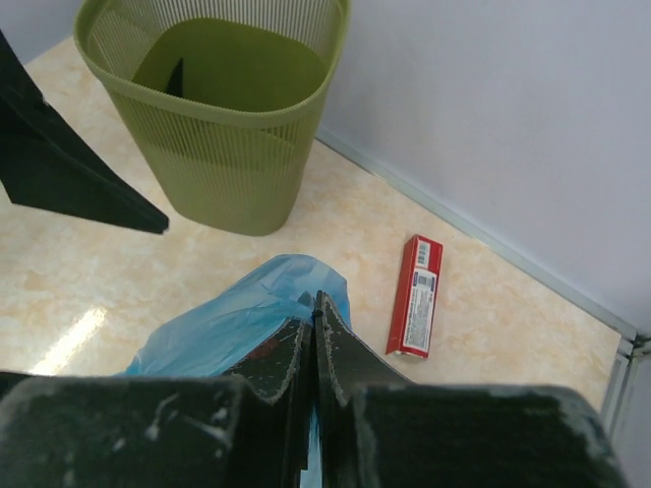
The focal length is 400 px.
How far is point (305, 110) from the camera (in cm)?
37.2
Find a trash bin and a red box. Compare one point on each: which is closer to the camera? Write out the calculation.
Trash bin: pixel (216, 83), depth ≈ 61.4 cm
Red box: pixel (410, 332), depth ≈ 54.6 cm
Comparison: 54.6 < 61.4
Closer to the camera: red box
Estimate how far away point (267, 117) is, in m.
0.351
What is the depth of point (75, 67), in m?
0.710
